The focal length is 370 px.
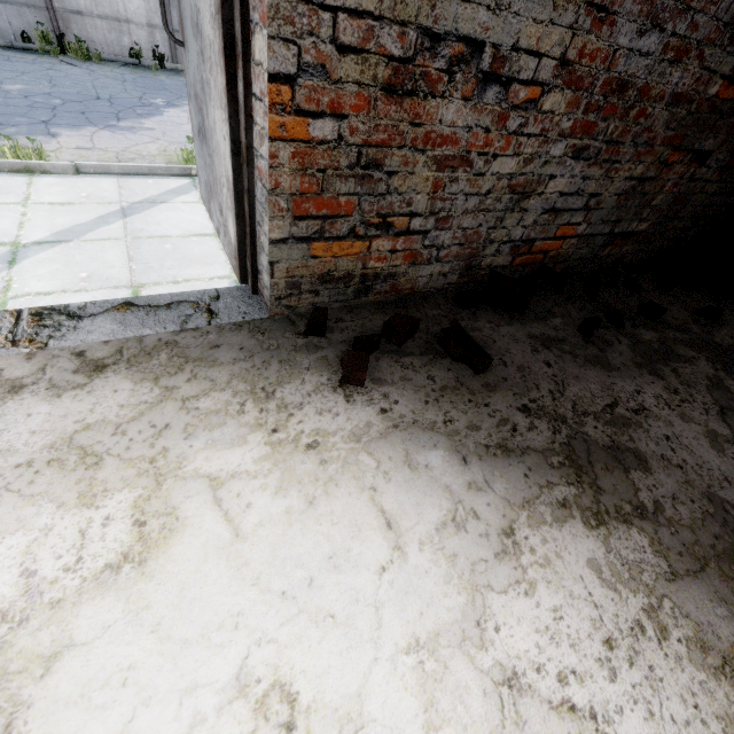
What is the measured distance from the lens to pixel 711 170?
9.14 ft

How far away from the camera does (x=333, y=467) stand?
4.30 feet

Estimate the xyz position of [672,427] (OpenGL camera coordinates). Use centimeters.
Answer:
(149, -29, -179)

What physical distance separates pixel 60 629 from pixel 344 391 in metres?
1.08

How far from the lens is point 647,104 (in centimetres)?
202

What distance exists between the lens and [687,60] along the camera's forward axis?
1934 millimetres

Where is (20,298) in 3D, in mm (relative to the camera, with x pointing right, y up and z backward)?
(-3115, 613, -3295)

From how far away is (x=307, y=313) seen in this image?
1921 millimetres

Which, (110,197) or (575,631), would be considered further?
(110,197)

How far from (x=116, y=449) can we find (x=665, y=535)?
1.97 meters

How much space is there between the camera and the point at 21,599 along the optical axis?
90 centimetres

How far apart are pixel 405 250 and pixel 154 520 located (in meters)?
1.61

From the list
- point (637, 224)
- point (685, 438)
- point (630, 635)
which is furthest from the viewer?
point (637, 224)

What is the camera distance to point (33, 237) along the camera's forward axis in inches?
157

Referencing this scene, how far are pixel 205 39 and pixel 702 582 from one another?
110 inches

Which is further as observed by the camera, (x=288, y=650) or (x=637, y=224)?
(x=637, y=224)

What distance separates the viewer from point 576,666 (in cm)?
101

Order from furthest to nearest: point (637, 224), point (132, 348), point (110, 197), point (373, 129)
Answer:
point (110, 197) > point (637, 224) > point (132, 348) > point (373, 129)

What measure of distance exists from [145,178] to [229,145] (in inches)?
206

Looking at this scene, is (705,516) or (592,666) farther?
(705,516)

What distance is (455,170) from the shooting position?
1.75 m

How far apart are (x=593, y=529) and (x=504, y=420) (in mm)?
507

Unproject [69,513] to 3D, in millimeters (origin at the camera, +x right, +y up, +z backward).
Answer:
(-858, -421, -1058)
